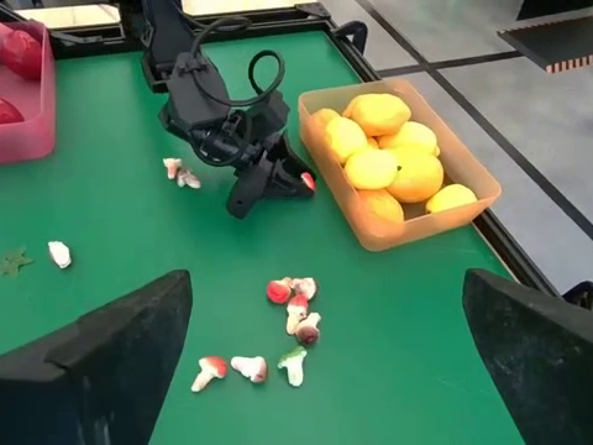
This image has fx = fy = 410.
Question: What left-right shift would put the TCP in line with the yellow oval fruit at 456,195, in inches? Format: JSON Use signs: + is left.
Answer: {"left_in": -8}

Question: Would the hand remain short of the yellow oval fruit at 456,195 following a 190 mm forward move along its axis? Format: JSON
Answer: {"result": true}

